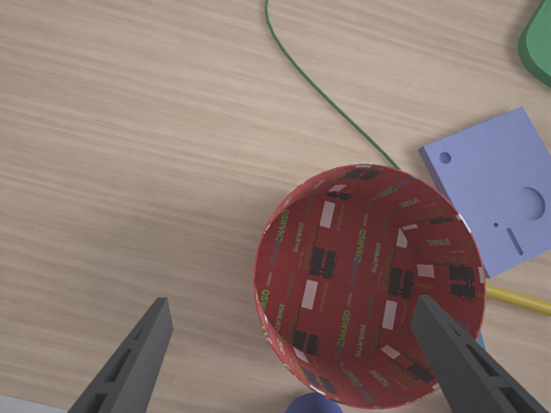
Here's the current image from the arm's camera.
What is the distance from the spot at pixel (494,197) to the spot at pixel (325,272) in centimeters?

17.8 cm

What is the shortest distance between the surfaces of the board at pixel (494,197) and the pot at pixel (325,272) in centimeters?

5.4 cm

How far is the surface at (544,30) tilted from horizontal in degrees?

0 deg

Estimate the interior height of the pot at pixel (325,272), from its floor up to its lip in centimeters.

7.9 cm

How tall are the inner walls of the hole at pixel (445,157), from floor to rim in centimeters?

0.4 cm

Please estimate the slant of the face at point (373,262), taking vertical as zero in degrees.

90 deg

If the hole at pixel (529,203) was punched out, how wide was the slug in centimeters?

3.2 cm

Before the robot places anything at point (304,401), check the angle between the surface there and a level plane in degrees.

90 deg

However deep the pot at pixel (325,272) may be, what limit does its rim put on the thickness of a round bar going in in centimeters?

14.4 cm

